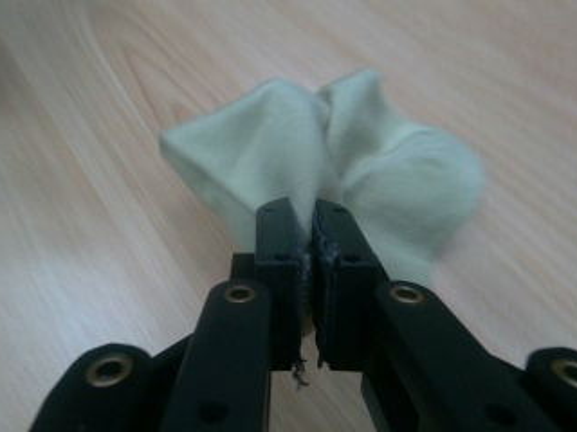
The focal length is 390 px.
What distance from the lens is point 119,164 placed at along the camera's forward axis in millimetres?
151

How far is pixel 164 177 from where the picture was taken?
0.15 metres

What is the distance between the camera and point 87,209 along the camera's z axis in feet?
0.46

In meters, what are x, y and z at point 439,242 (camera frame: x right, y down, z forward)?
(0.044, 0.008, 0.119)

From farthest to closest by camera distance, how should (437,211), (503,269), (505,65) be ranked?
(505,65)
(503,269)
(437,211)

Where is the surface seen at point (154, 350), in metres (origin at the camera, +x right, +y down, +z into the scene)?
(-0.042, 0.042, 0.119)

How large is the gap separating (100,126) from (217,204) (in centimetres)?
8.1

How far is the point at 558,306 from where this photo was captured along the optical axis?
130 mm

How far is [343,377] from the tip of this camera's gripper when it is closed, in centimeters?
4.4

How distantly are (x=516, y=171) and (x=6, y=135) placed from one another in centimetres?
20.5

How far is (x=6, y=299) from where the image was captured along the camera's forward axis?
0.12 meters

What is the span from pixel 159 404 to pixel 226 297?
2.0 centimetres

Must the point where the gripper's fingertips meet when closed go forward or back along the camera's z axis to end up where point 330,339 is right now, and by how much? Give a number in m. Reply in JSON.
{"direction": "back", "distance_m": 0.032}

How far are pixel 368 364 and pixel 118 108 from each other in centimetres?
14.5

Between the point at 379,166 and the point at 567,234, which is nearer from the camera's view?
the point at 379,166

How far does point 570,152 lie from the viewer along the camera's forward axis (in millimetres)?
157

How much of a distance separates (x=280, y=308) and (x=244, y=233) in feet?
0.12

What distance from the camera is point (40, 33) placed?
186 millimetres

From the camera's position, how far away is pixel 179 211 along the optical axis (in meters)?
0.14

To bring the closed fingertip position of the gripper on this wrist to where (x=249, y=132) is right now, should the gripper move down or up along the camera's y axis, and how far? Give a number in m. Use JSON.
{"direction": "up", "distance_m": 0.028}

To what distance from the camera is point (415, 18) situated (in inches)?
7.54

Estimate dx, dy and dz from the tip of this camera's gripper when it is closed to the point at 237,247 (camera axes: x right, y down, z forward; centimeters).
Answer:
(-1.9, 0.4, 2.1)

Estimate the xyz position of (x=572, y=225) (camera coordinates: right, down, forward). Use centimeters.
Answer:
(9.9, 0.3, 14.3)

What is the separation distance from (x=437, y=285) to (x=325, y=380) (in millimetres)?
46

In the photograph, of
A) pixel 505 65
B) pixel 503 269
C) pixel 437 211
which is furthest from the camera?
pixel 505 65

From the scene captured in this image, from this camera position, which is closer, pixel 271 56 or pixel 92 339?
pixel 92 339

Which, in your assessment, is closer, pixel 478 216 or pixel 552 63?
pixel 478 216
